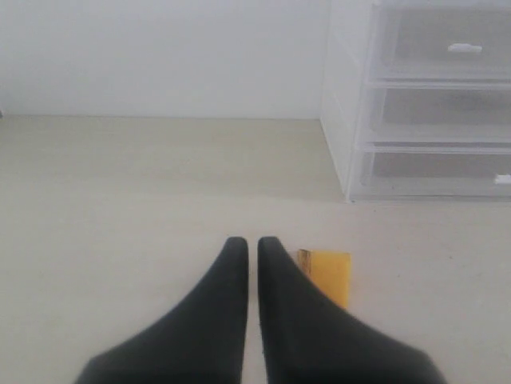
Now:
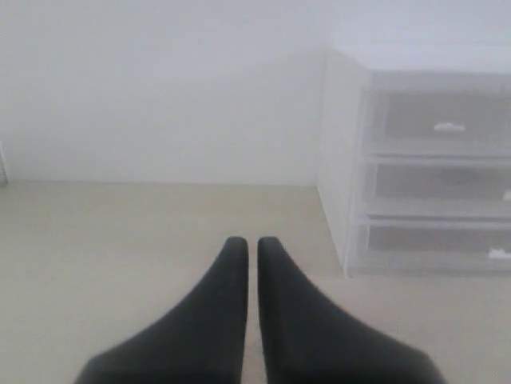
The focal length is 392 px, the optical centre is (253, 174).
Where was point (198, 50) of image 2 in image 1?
out of view
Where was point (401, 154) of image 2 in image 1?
[411, 77]
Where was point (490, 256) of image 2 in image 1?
[496, 182]
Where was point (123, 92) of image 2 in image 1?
[115, 16]
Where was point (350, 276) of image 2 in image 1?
[353, 204]
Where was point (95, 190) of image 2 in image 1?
[94, 123]
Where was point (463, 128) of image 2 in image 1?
[479, 47]
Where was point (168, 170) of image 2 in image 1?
[168, 101]
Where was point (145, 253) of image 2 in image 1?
[148, 184]
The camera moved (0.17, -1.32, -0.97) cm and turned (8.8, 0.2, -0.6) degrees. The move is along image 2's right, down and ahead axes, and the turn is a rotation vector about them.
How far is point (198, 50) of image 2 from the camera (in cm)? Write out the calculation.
Match in image 1: out of view, so can't triangulate
Estimated depth ≈ 61.4 cm
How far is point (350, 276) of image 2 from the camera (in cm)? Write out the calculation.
Match in image 1: (353, 204)
Lens distortion: small
Without the rotation = (353, 204) rotated by (-8.8, -0.2, 0.6) degrees = (353, 267)
Disparity in y = 267 - 276 = -9 px, too small to triangulate
Estimated depth ≈ 47.9 cm
